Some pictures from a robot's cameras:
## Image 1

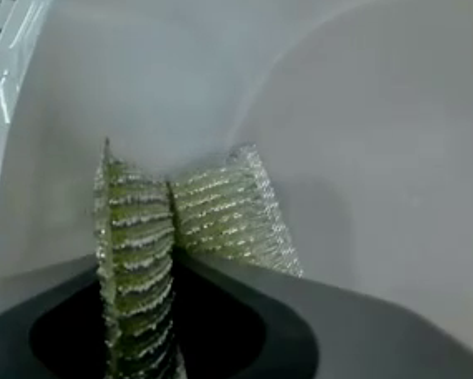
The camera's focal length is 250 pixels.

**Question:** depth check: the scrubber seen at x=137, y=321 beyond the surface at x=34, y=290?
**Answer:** yep

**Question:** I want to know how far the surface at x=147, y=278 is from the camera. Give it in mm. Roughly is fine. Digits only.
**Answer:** 87

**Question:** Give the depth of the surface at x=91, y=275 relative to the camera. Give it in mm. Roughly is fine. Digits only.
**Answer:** 76

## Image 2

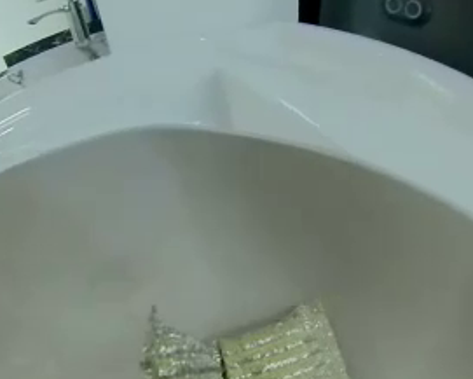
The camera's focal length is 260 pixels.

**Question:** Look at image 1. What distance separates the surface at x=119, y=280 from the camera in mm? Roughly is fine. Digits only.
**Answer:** 80

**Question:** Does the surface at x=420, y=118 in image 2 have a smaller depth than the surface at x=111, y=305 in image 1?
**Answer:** nope

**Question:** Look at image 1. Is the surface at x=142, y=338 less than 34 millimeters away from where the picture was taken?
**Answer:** nope

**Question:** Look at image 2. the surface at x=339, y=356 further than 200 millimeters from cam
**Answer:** nope

